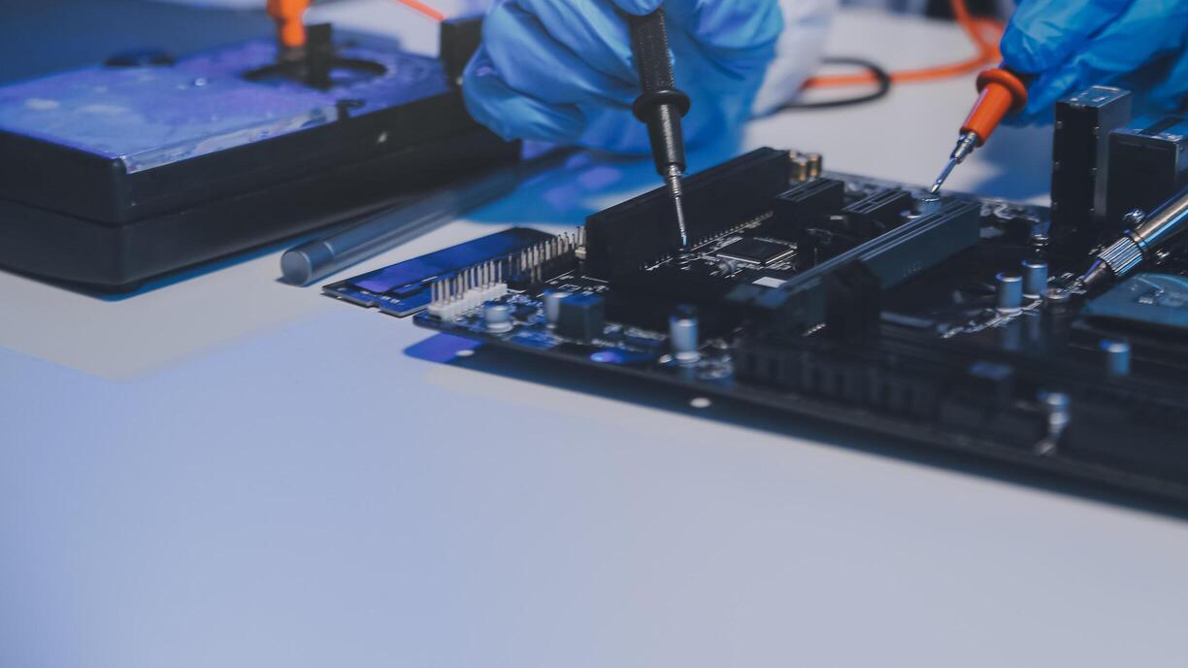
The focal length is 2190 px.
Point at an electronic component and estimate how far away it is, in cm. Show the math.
Pixel: (428, 269)
Endpoints: (334, 297), (545, 232)
Apparent size = √((545 − 334)² + (297 − 232)²) = 221 px
Real size ≈ 6.5 cm
Depth = focal length × real size ÷ apparent size = 2190 × 6.5 ÷ 221 = 64.4 cm
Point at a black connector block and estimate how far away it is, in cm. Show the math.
Pixel: (868, 275)
Endpoints: (762, 315), (979, 220)
Apparent size = √((979 − 762)² + (315 − 220)²) = 237 px
Real size ≈ 6.3 cm
Depth = focal length × real size ÷ apparent size = 2190 × 6.3 ÷ 237 = 58.2 cm
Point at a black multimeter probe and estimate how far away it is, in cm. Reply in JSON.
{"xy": [651, 26], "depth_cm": 70.5}
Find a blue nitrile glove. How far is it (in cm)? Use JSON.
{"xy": [589, 35], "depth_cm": 71.8}
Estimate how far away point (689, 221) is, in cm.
63.9
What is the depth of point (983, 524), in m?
0.534
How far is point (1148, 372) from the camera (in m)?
0.554
